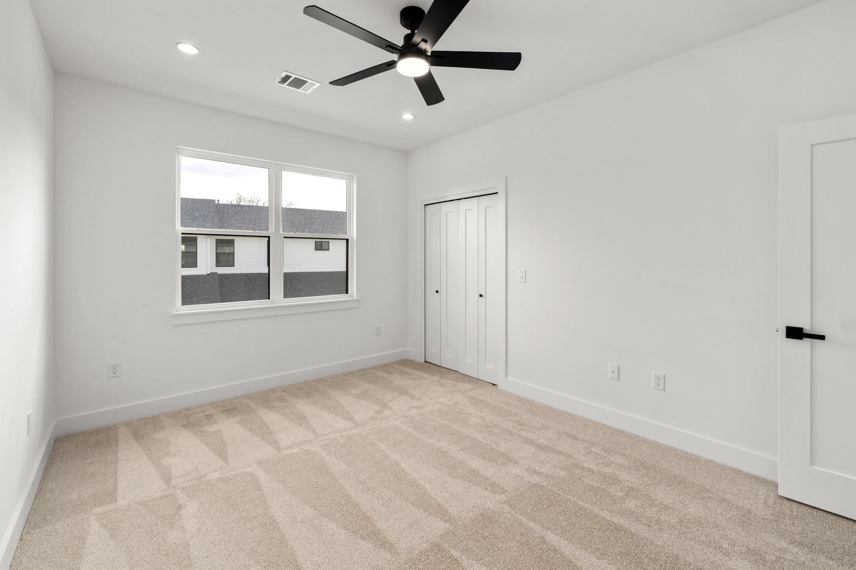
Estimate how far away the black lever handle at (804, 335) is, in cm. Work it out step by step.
Edges: (784, 332), (825, 336)
True size ≈ 21.5 cm
Size in the image = √((825 − 784)² + (336 − 332)²) = 41 px
Focal length ≈ 360 px
Distance = focal length × true size / size in the image = 360 × 21.5 / 41 = 188.8 cm
